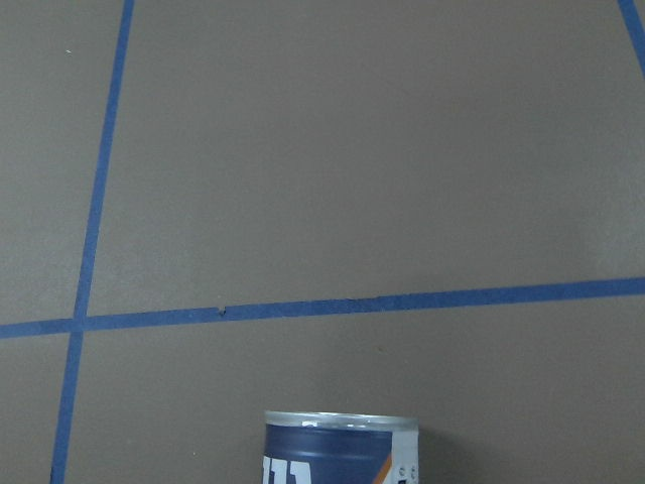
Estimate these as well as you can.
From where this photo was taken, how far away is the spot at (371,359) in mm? Approximately 280 millimeters
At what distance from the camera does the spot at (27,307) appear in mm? Approximately 334 millimeters
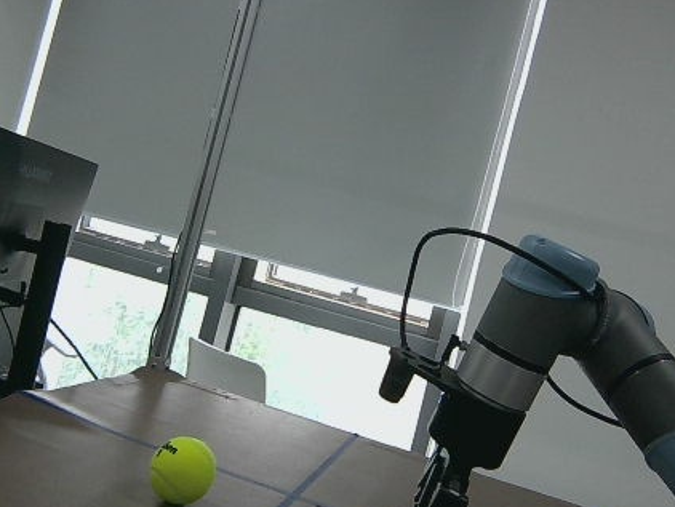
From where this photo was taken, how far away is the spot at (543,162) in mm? Approximately 2361 millimeters
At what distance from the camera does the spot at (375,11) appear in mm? Approximately 2542 millimeters
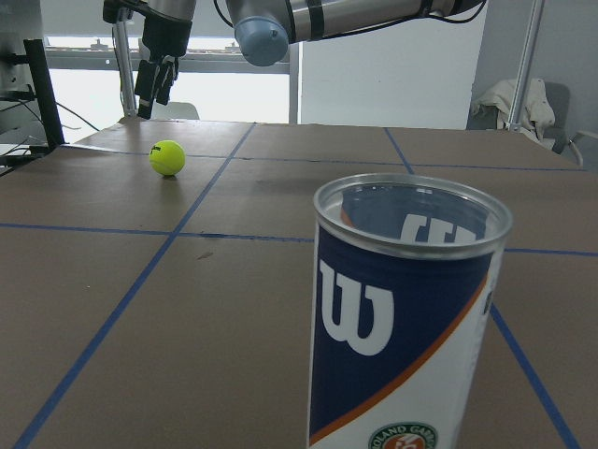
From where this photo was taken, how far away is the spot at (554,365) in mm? Approximately 401 millimeters
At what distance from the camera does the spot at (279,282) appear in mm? Approximately 515 millimeters
